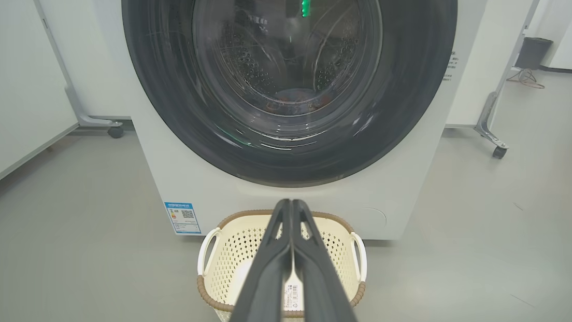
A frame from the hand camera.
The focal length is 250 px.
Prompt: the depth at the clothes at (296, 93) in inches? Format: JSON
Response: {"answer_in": 19.7}

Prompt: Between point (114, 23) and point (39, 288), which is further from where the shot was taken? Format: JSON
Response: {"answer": "point (39, 288)"}

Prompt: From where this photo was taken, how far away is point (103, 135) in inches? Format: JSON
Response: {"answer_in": 47.5}

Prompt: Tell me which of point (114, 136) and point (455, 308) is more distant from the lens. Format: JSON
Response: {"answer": "point (114, 136)"}

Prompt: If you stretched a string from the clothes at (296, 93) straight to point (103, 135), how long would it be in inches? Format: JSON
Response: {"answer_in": 45.0}

